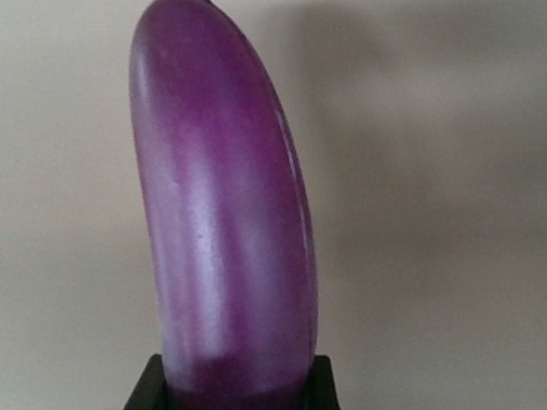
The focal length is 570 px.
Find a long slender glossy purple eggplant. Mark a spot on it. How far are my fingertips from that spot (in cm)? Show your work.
Where the fingertips would meet: pixel (238, 387), depth: about 16.4 cm
Long slender glossy purple eggplant: pixel (218, 168), depth: about 12.0 cm
Forward = object depth - fingertip depth = 12.0 - 16.4 = -4.4 cm
Right of the fingertips: about -0.1 cm
Down from the fingertips: about -6.3 cm
Straight-line distance = sqrt(forward^2 + right^2 + down^2) = sqrt((-4.4)^2 + (-0.1)^2 + (-6.3)^2) = 7.7 cm
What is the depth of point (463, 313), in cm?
25.4
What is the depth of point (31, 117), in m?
0.267
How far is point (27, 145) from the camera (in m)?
0.273
